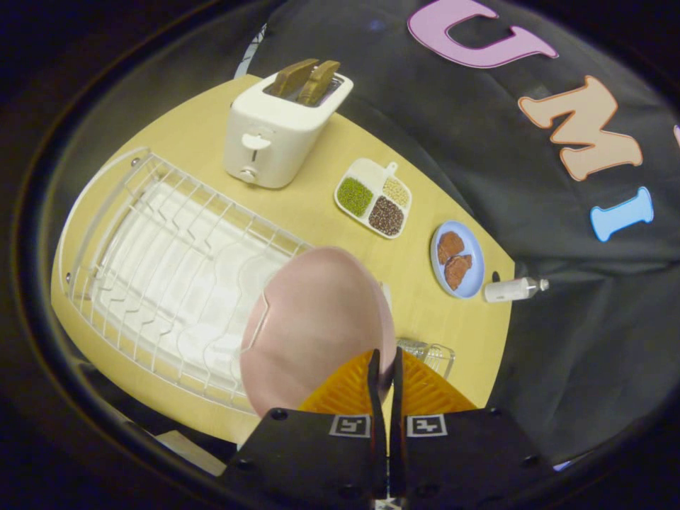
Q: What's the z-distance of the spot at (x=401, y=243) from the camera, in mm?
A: 480mm.
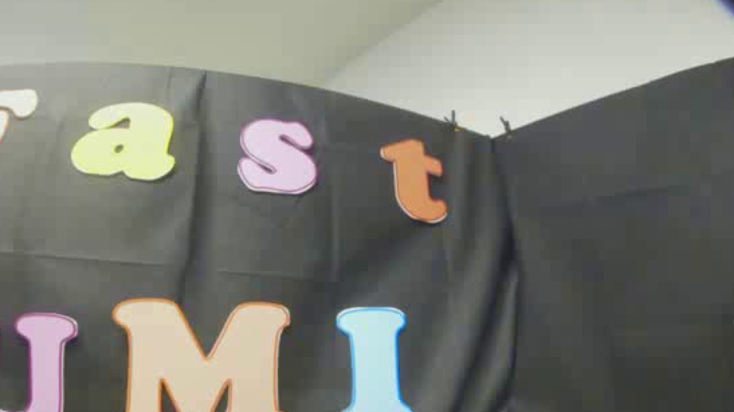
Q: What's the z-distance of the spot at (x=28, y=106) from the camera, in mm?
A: 875mm.
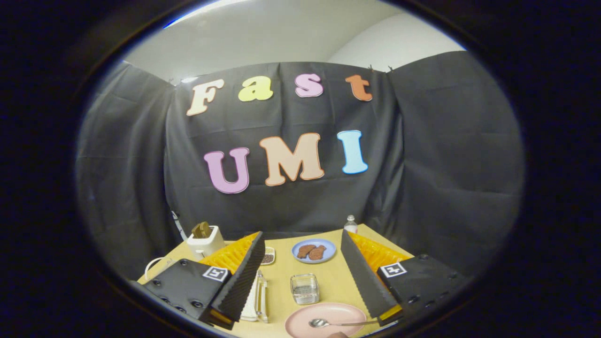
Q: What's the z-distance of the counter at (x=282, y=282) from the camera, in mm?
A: 444mm.
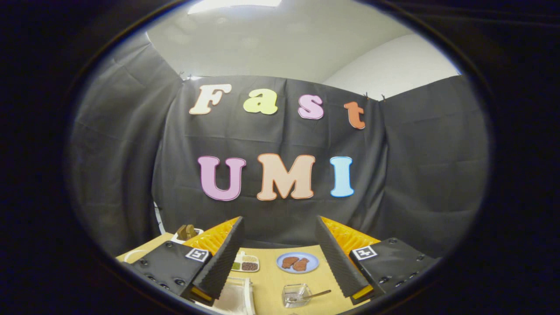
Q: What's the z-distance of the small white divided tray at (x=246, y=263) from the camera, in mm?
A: 512mm.
